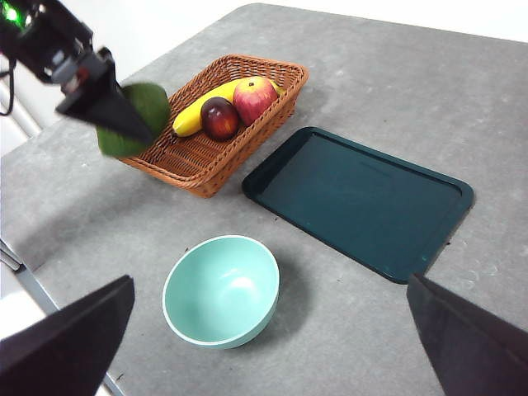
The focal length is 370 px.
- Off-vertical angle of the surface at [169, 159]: 88 deg
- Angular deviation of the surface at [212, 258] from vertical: 24 deg
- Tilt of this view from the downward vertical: 43 deg
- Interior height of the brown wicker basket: 5.6 cm
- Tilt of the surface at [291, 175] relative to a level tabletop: 1 deg
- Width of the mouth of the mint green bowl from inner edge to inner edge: 11.6 cm
